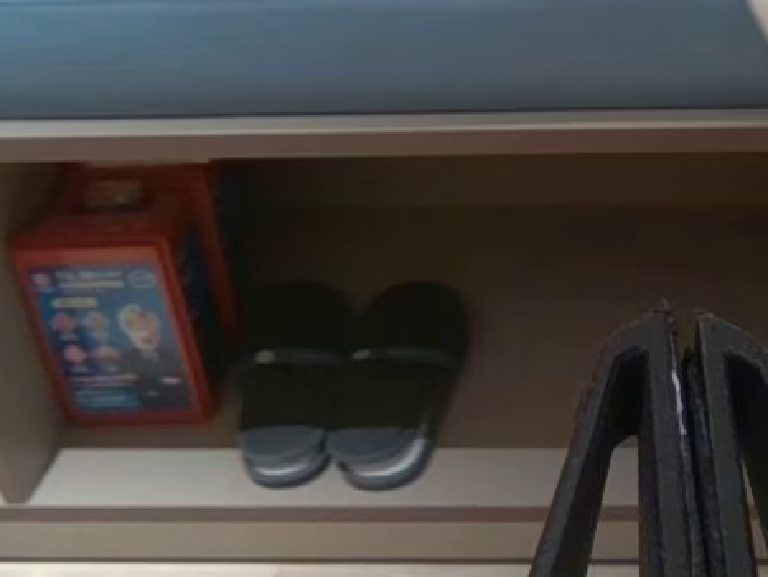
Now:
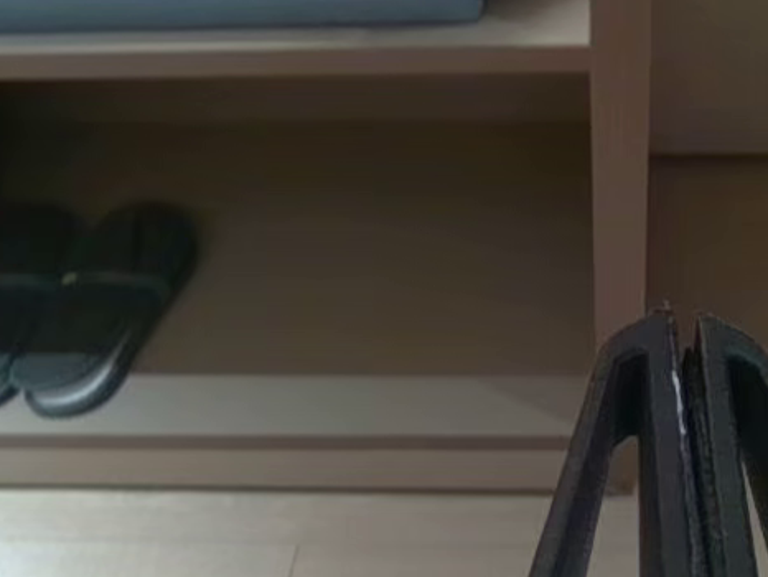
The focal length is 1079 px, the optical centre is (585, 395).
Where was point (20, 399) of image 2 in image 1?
[333, 473]
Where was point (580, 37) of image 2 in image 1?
out of view
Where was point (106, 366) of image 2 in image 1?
[418, 440]
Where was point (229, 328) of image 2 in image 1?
[525, 404]
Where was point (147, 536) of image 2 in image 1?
out of view
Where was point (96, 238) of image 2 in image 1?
[378, 316]
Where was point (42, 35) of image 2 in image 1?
[478, 114]
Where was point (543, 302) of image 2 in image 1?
out of view
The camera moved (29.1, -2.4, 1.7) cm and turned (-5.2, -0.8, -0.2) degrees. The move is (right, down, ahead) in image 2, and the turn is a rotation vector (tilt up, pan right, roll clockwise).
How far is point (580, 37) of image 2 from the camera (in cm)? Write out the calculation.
Same point in image 1: out of view, so can't triangulate
Estimated depth ≈ 66.9 cm
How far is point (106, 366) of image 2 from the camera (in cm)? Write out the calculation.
Same point in image 1: (418, 440)
Lens distortion: small
With the camera's turn undone = (418, 440) rotated by (5.2, 0.8, 0.2) degrees = (433, 341)
Disparity in x = 433 - 106 = 327 px
Pixels from centre = 433 - 585 = -152 px
Depth = (focal length × move right - pixels from centre × move ahead) / disparity = (1079 × 29.1 - (-152) × 1.7) / 327 = (31398.9 - (-258.4)) / 327 = 31657.3 / 327 = 96.8 cm
